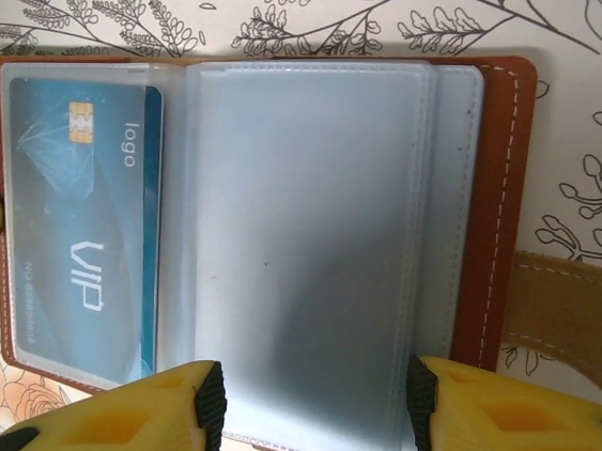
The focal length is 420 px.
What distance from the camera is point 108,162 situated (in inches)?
4.45

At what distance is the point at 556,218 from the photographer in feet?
0.29

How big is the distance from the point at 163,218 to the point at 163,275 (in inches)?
0.63

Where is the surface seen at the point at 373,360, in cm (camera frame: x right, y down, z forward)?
(1.7, 3.2, 10.0)

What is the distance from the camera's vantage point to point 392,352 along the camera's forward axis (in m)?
0.10

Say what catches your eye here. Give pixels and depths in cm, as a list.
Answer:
- blue credit card (83, 230): 12.0 cm

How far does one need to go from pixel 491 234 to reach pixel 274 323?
5.6cm

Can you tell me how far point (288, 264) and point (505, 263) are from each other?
0.05 metres

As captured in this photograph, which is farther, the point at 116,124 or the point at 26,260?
the point at 26,260

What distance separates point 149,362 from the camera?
120mm

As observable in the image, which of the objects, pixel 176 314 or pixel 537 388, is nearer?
pixel 537 388

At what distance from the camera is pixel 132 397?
0.239 feet

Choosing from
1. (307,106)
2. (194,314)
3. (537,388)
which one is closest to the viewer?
(537,388)

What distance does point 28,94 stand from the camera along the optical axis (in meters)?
0.12

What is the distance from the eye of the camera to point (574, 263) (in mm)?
88

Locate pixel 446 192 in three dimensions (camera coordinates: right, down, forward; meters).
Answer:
(0.032, -0.007, 0.090)

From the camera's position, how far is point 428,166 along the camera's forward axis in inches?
3.49

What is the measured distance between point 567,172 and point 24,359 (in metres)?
0.17
